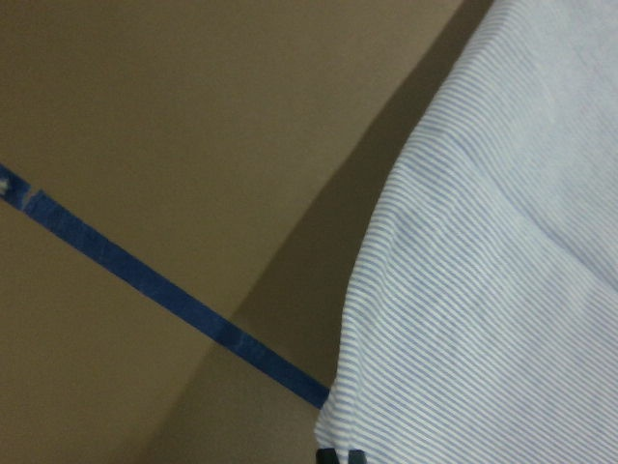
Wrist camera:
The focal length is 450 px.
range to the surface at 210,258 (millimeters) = 202
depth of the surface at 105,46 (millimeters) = 187
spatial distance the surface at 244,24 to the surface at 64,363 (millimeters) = 165
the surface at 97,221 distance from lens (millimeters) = 188
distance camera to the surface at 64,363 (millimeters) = 185
